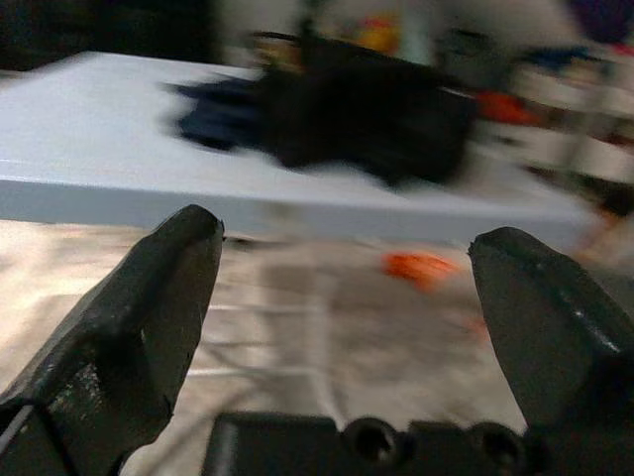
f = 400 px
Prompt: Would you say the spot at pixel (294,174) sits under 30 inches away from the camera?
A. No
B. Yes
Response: B. Yes

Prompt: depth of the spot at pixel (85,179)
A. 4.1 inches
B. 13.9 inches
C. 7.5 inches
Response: B. 13.9 inches

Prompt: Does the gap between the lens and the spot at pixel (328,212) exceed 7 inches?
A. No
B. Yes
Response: B. Yes

